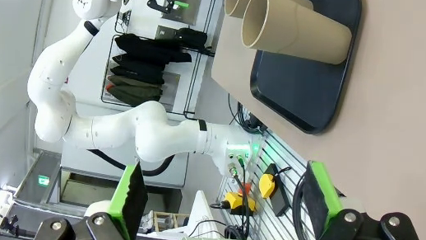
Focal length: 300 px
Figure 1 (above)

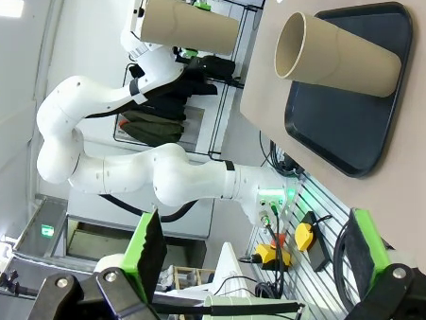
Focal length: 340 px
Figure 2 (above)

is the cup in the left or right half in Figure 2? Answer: Right
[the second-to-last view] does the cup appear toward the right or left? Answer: Right
